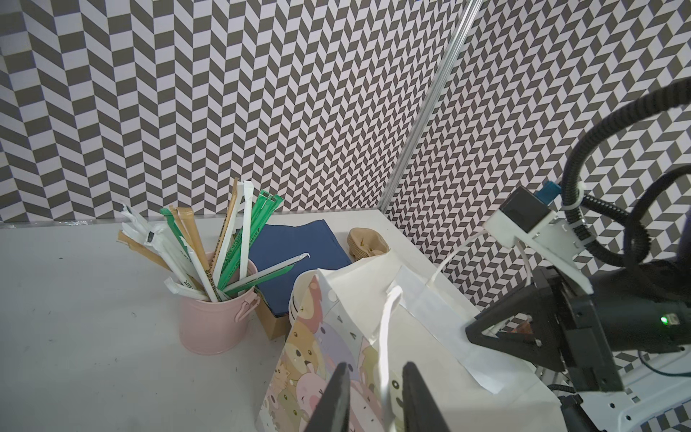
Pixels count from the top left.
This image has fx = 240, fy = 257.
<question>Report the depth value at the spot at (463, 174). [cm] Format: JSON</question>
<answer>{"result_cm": 82.6}</answer>
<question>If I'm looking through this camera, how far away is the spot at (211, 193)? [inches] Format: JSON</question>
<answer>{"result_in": 22.4}</answer>
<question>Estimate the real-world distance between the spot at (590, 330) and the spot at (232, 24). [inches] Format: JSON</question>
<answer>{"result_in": 24.5}</answer>
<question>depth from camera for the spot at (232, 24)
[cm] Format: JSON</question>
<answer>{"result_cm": 42.9}</answer>
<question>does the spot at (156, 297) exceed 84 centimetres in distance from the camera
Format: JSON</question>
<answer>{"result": false}</answer>
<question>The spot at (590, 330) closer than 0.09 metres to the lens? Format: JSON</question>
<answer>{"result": false}</answer>
